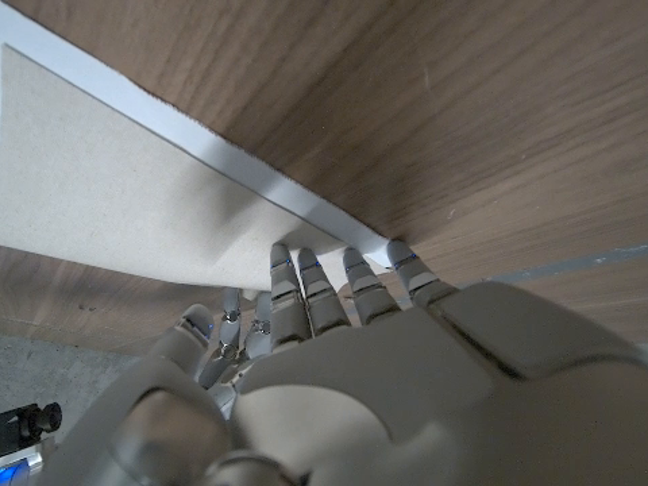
Input: Point [78, 361] — depth, in millimetres?
Output: 715 mm.
Input: Distance of point [529, 273] from the lens, in millimetres?
Output: 234 mm.
Input: Report the depth value at point [34, 57]. (in millimetres)
Output: 92 mm.
Input: closer to camera: point [16, 212] or point [571, 49]?
Output: Point [571, 49].
Input: Find the distance between point [420, 216] and the camera. (in millimetres)
Output: 174 mm.
Input: Work out how far point [16, 212] is from point [529, 273]. (in millimetres)
Output: 340 mm.
Input: How far away from the viewer does point [18, 72] sit, in millimetres?
Output: 96 mm.
